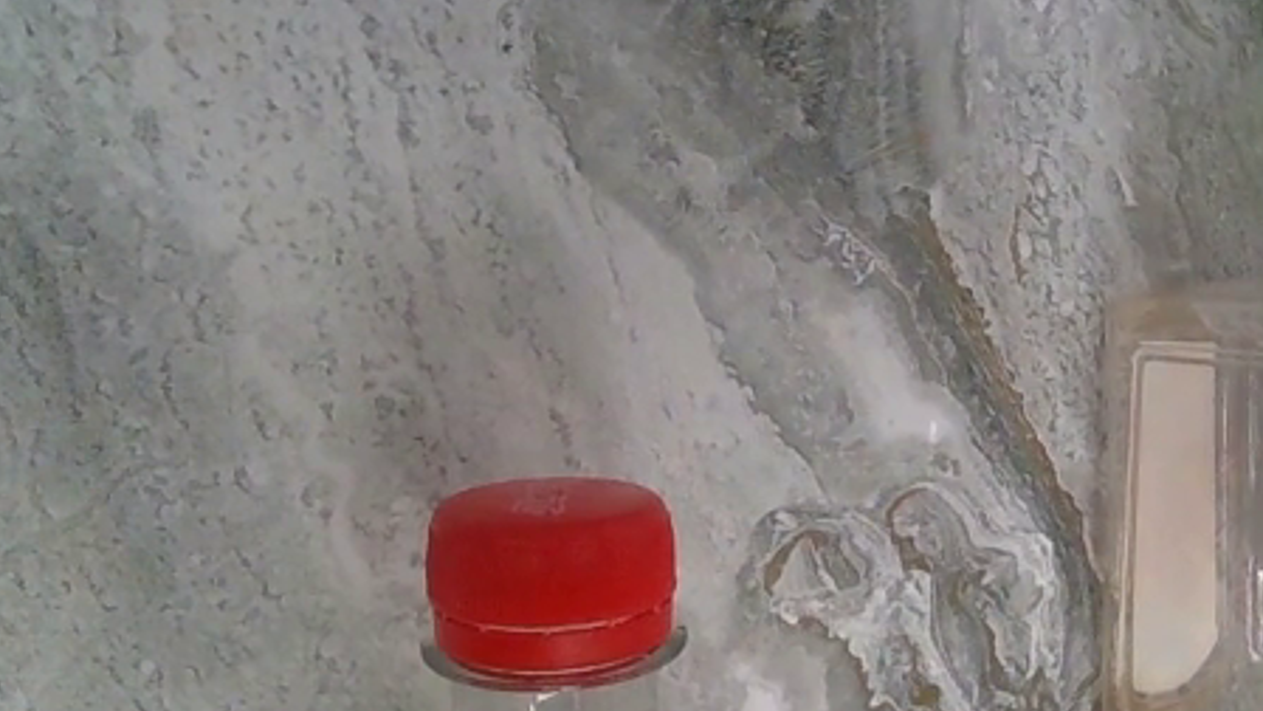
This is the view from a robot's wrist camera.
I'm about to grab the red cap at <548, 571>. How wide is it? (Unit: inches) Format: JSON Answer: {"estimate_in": 1.1}
